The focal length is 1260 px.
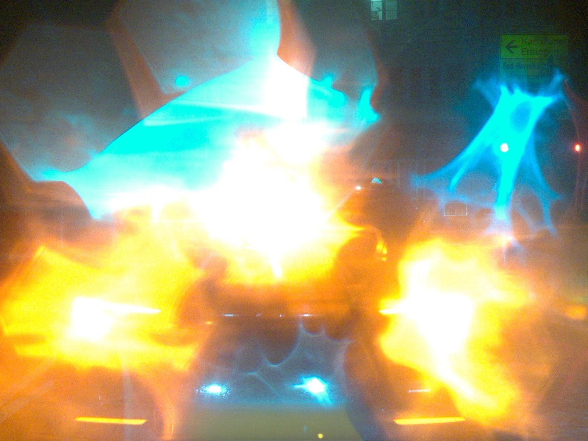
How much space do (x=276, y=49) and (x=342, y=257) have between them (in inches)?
1795

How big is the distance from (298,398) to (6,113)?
6362 cm

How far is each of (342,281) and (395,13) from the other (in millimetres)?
45197

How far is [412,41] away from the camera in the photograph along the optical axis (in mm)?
48763

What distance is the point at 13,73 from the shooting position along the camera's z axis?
6876cm

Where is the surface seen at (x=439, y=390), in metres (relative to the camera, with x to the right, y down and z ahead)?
(0.55, 0.64, 4.77)

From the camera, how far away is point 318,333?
15.4 feet

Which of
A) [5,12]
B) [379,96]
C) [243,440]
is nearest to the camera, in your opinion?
[243,440]

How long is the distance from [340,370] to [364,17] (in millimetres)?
45283

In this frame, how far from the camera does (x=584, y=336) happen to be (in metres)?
12.6

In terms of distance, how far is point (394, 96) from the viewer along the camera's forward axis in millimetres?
48936

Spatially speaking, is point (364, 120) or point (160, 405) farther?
point (364, 120)

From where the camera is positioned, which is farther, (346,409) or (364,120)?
(364,120)

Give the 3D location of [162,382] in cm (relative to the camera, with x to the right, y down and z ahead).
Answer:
(-49, 60, 474)

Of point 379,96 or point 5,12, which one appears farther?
point 5,12

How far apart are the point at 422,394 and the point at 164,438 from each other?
977 mm

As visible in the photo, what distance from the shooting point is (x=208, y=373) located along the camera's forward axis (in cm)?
471

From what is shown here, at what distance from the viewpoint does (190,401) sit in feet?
15.4

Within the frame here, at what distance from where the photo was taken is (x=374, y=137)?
49.1 m

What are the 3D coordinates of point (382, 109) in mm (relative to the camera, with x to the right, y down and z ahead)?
(3444, -4284, 48916)

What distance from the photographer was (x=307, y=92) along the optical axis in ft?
163

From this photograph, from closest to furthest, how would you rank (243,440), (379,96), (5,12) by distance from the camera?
(243,440), (379,96), (5,12)

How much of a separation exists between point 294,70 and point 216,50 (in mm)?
3295
